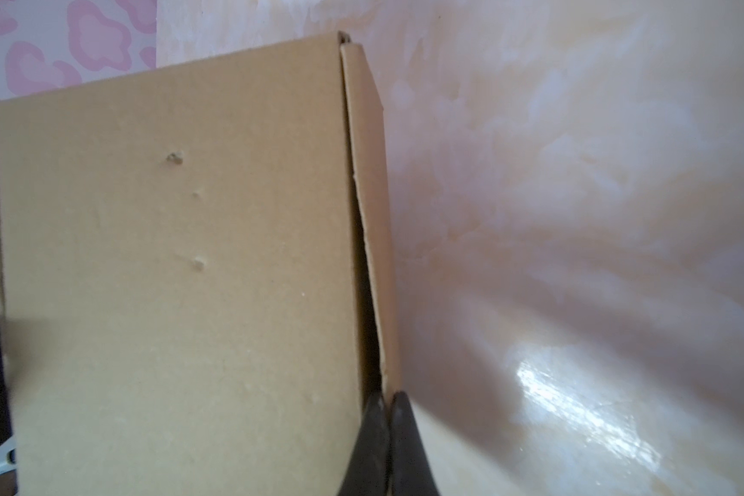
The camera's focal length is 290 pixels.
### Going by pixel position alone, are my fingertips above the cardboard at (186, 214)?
Nope

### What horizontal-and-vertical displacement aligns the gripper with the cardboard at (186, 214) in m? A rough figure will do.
0.07 metres left, 0.05 metres up

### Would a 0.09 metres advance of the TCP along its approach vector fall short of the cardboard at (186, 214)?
Nope

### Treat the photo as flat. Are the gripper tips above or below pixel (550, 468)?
Above

